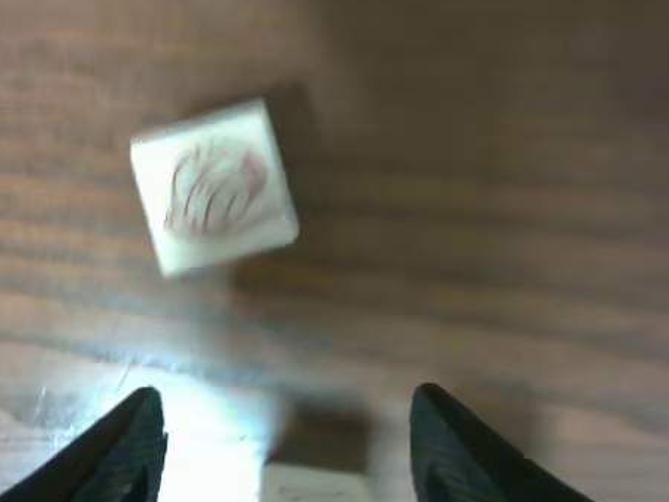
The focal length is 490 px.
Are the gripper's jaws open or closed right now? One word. Open
What's the z-distance of the surface at (257, 457) from the camera? 13.6 cm.
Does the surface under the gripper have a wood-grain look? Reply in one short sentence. Yes, it has a brown wood-grain look.
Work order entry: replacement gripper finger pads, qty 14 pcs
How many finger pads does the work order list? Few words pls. 14 pcs
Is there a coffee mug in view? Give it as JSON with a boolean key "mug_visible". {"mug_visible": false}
Determine whether the reddish drawing at (214, 188) is positioned at a distance of less than 20 cm from the camera. Yes or no? Yes.
